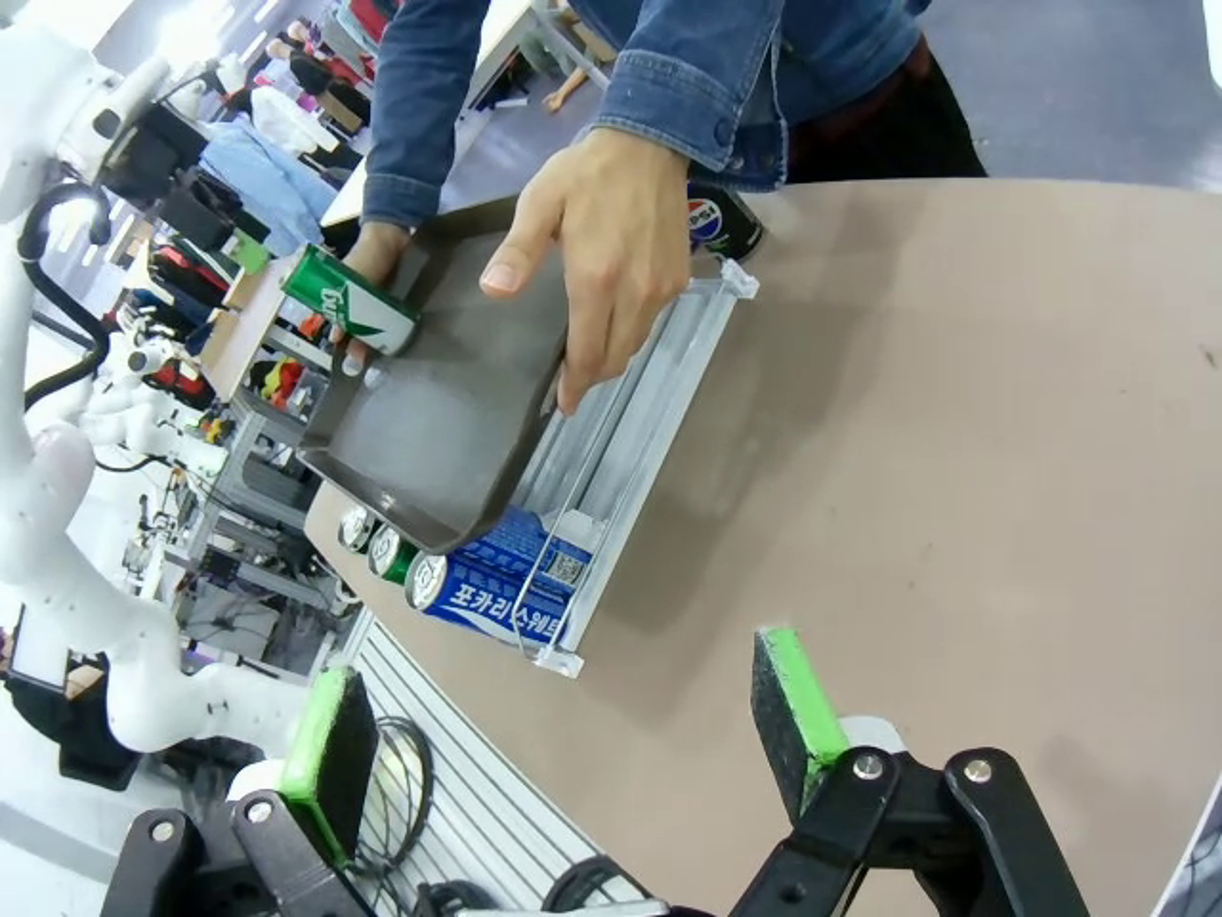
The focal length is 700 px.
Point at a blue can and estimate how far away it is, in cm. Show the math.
Pixel: (510, 549)
Endpoints: (514, 575), (537, 517)
Apparent span = √((537 − 514)² + (575 − 517)²) = 62 px
True span ≈ 4.9 cm
Depth = focal length × true span / apparent span = 700 × 4.9 / 62 = 55.3 cm
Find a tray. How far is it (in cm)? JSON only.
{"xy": [430, 444], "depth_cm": 53.9}
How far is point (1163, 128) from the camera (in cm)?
114.8
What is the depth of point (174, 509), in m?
2.658
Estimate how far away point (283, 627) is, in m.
3.132
